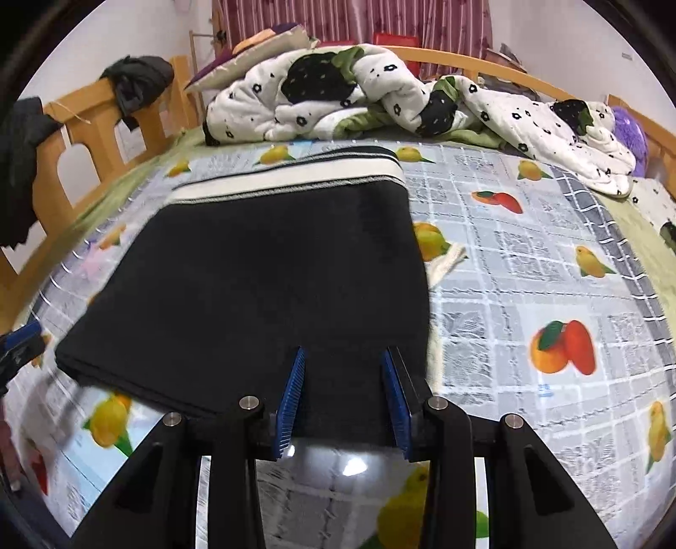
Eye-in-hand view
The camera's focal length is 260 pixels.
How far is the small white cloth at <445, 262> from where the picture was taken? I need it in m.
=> about 0.23 meters
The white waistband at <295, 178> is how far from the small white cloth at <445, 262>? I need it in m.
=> about 0.16 meters
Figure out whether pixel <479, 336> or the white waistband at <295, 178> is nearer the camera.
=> pixel <479, 336>
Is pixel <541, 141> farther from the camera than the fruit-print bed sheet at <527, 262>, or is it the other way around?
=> pixel <541, 141>
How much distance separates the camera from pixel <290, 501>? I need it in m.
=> about 0.11 meters
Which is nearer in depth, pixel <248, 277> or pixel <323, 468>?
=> pixel <323, 468>
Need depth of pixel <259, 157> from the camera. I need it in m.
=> about 0.44 meters
